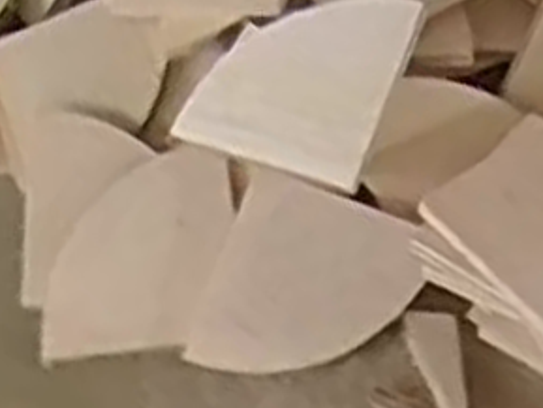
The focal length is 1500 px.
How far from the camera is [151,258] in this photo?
0.721 metres

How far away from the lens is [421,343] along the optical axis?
71.2 centimetres

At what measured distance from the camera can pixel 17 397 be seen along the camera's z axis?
698 mm

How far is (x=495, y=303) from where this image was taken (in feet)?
2.204

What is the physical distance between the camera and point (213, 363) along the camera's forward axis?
0.704 meters

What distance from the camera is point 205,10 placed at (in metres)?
0.755

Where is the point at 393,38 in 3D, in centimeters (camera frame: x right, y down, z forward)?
(5.7, -7.7, 69.7)

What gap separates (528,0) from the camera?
0.773m

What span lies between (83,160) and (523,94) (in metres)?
0.225

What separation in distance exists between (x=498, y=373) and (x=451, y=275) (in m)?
0.052

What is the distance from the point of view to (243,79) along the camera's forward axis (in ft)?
2.384

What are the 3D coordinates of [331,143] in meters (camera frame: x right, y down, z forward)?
(0.028, -0.028, 0.697)

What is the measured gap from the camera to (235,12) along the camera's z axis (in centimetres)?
74.9

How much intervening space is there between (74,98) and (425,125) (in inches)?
6.97

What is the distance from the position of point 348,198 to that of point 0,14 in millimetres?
236

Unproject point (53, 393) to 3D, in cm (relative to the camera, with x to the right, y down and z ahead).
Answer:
(-10.1, 8.7, 69.8)
